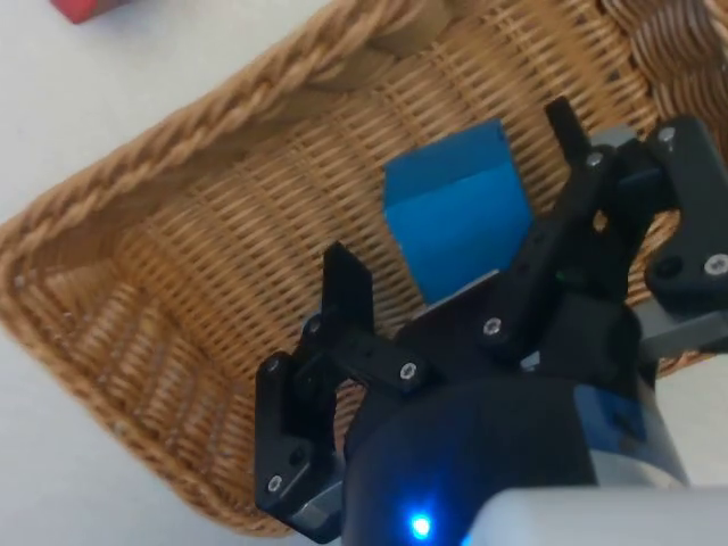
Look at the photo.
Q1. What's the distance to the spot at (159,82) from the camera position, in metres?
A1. 0.296 m

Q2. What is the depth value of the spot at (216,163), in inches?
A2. 11.3 in

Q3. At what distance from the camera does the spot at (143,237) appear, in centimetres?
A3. 32.0 cm

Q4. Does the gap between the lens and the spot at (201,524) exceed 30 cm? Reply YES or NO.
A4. YES

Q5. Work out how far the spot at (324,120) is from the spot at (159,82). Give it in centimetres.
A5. 7.3 cm

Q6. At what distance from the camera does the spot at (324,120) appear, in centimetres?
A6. 28.9 cm

